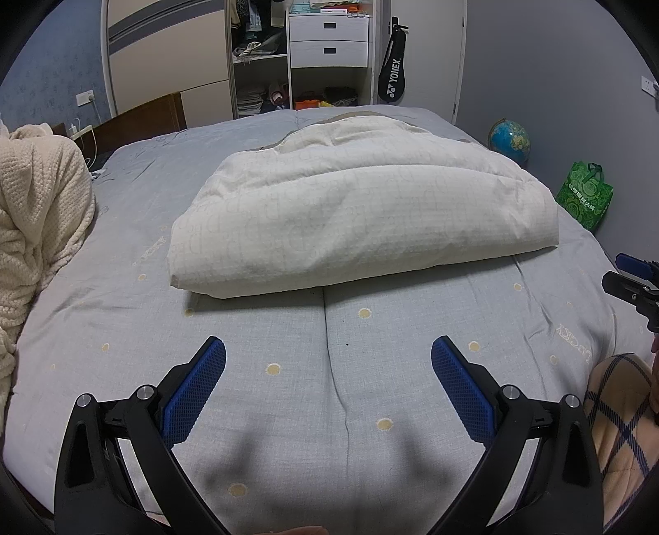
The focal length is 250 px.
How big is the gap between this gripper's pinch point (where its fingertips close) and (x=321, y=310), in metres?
0.132

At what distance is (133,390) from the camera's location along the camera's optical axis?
171mm

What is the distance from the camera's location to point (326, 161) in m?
0.249

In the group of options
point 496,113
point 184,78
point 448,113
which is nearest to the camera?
point 184,78

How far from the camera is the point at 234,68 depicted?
115.9 cm

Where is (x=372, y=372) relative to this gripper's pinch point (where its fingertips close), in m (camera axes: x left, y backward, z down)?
(-0.038, -0.080, 0.055)

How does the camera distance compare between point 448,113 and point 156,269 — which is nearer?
point 156,269

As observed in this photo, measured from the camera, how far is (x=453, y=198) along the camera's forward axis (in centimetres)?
24.2

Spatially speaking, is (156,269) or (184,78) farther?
(184,78)

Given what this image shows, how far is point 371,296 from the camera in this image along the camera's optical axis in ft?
0.889

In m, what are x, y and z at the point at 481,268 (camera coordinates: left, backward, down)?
(-0.202, -0.294, -0.003)

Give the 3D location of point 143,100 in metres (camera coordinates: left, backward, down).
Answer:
(1.188, -1.007, -1.091)

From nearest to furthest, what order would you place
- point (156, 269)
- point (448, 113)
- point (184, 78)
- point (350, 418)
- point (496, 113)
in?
1. point (350, 418)
2. point (156, 269)
3. point (184, 78)
4. point (496, 113)
5. point (448, 113)

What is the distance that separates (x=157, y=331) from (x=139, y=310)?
0.050m

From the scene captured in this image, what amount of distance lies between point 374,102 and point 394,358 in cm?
161.6

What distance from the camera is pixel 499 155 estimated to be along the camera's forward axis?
33.0 centimetres

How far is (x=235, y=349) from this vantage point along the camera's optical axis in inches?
8.76

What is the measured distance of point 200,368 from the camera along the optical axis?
3.33 inches

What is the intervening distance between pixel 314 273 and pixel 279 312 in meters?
0.058

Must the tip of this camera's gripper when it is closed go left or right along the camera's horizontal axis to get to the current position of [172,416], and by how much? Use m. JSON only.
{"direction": "left", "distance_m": 0.049}

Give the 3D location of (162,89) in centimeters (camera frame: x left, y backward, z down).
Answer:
(102.8, -100.7, -112.6)

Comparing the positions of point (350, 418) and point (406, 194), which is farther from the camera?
point (406, 194)

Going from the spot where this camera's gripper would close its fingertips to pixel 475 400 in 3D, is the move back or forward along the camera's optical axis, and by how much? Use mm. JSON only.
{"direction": "back", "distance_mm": 63}

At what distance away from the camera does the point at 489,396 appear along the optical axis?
2.50 inches

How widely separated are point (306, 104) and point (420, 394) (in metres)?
1.828

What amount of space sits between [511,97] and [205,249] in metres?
2.145

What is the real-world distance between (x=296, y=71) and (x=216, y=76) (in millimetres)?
652
